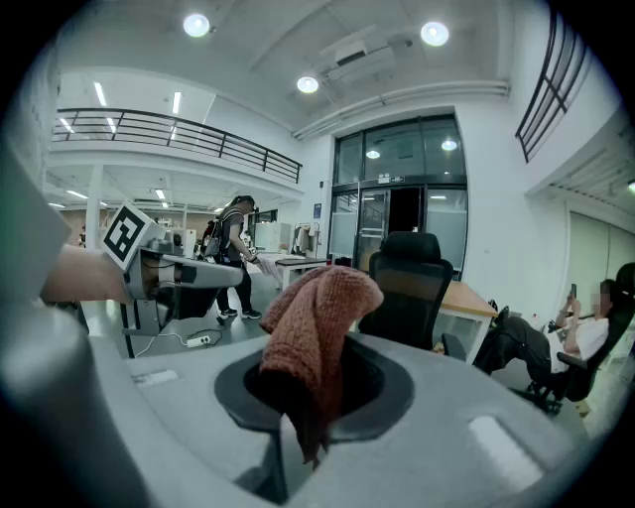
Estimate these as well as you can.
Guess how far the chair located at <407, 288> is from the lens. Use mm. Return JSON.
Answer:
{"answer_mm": 806}
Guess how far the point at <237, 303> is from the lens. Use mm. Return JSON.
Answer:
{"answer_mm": 2053}
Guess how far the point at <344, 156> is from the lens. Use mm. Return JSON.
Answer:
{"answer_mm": 3956}
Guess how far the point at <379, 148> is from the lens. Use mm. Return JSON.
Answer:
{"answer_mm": 3310}
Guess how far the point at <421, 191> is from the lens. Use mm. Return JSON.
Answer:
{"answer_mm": 2743}
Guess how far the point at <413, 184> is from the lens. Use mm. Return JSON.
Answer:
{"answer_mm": 2794}
